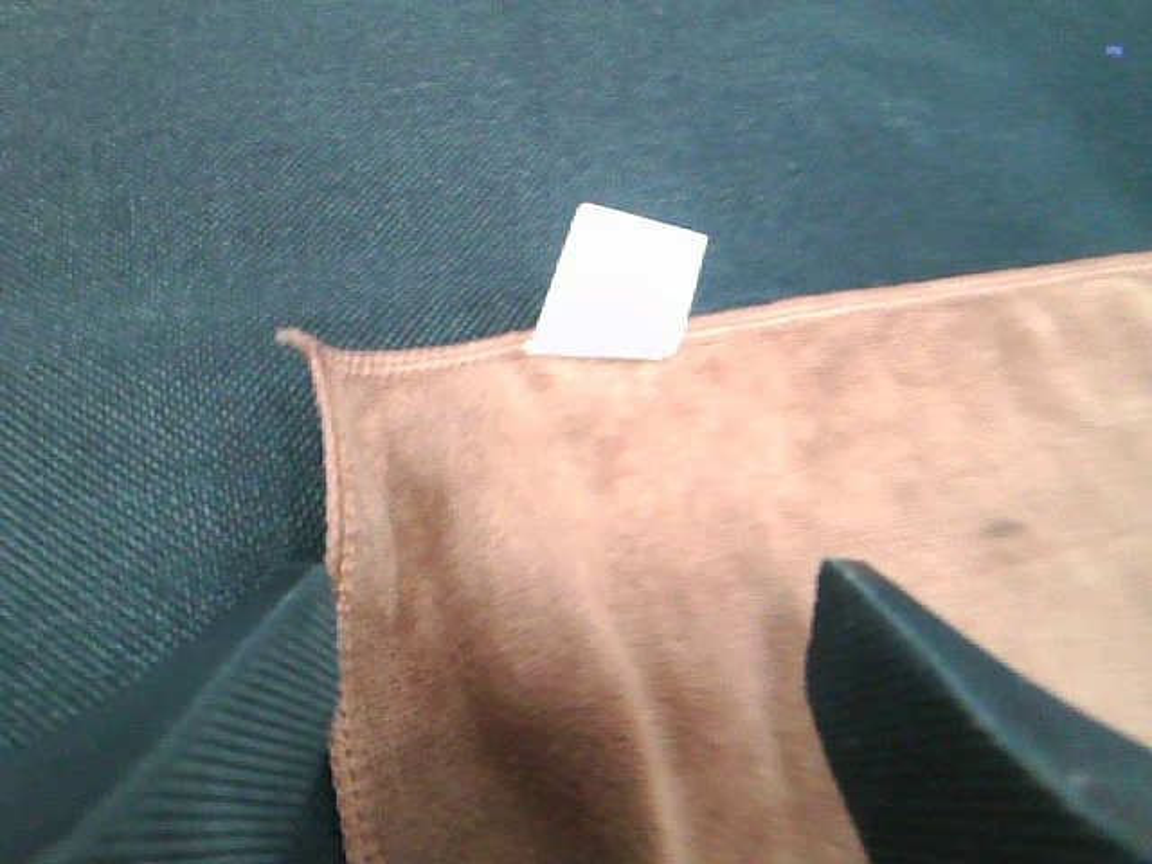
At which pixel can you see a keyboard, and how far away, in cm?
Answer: This image doesn't seem to have a keyboard in it.
